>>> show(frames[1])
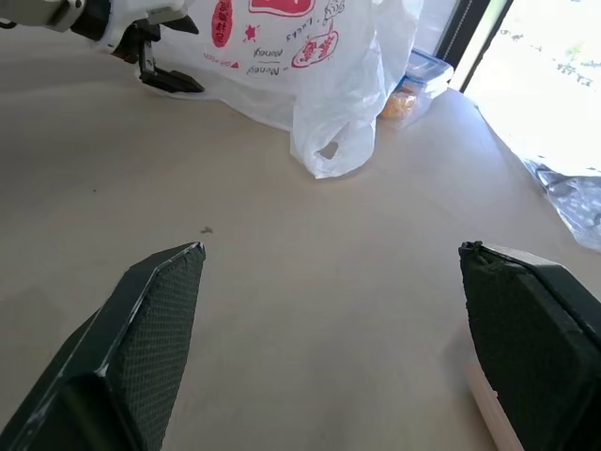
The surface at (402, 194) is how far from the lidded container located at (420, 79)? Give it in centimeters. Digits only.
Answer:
17.7
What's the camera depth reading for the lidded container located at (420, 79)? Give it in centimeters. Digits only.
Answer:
45.6
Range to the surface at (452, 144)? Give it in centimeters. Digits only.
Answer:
50.6
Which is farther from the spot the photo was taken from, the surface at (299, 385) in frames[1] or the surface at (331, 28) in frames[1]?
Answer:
surface at (331, 28) in frames[1]
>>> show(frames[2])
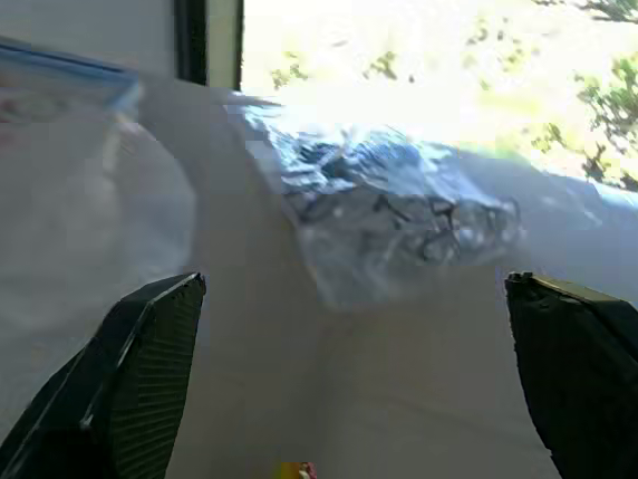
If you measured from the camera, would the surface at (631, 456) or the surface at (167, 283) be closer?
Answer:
surface at (631, 456)
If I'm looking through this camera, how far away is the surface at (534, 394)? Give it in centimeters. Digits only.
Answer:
8.7
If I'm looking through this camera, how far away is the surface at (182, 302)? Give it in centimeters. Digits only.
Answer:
8.8
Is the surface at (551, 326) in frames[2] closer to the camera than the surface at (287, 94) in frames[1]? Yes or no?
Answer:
yes
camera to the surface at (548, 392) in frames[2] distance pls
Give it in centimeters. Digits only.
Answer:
8.1
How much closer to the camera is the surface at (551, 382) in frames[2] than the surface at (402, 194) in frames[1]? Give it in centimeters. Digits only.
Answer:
29.3
